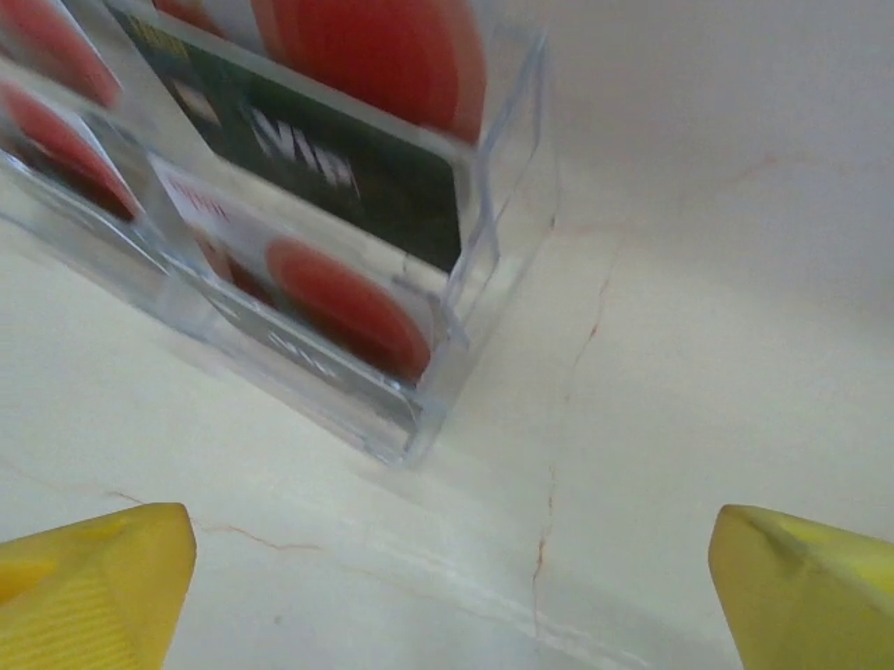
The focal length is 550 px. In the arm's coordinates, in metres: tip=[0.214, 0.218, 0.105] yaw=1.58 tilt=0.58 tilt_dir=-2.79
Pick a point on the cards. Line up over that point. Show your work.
Cards: pixel (328, 168)
Spot straight below the gripper: (510, 457)
Gap right in the picture: about -0.032 m
Gap up in the picture: about 0.073 m
Picture right, in the arm's axes = (cos(yaw), sin(yaw)) = (cos(1.58), sin(1.58)) = (-0.009, 1.000)
Picture up, in the arm's axes = (-sin(yaw), cos(yaw)) = (-1.000, -0.009)
Move = gap right * picture right + gap up * picture up = -0.032 * (-0.009, 1.000) + 0.073 * (-1.000, -0.009) = (-0.073, -0.033) m
Target = tip + move = (0.214, 0.218) + (-0.073, -0.033) = (0.141, 0.185) m
Distance to move = sqrt((-0.073)^2 + (-0.033)^2) = 0.080 m
Already lined up (within 0.02 m)? 0.080 >= 0.02, so no
